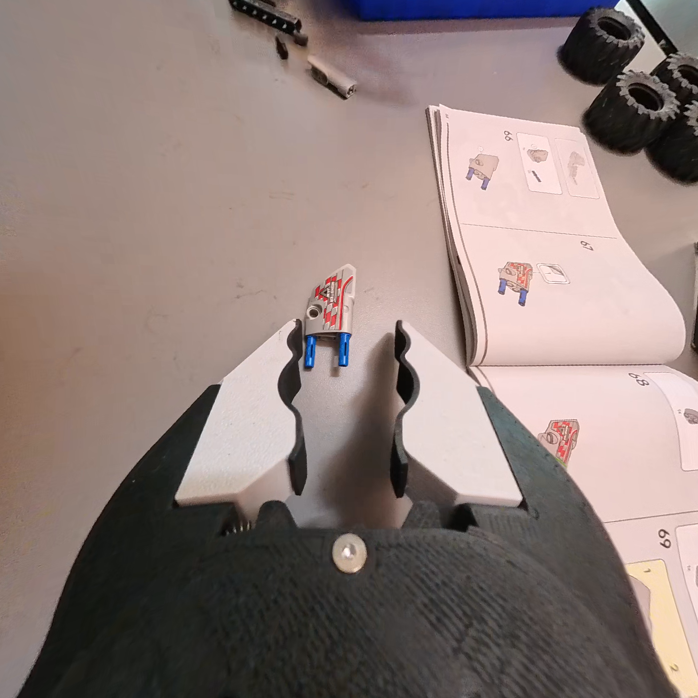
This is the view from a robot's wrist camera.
is the open instruction booklet at (548, 264) more distant from the lens than the black beam at (264, 15)
Yes or no? Answer: no
Tell me if the spot at (111, 373) is nearer to the camera than 10cm. Yes or no? Answer: no
distance from camera to the spot at (378, 510) in centimetres? Answer: 13.5
Which one's further back, the spot at (506, 387) or the spot at (28, 86)? Answer: spot at (28, 86)
Tell me how far into the scene the spot at (473, 243) sits, measured from the camera. Give it in centimetres. Answer: 18.0
What distance is the spot at (401, 229) from the camera at in centimetres? Answer: 18.3
Please report the distance between the lens and the spot at (475, 455). Give it in centimetres. Answer: 7.1
How much distance lies between the open instruction booklet at (548, 264) and the spot at (378, 510), point to point in centimetres? Answer: 17.1
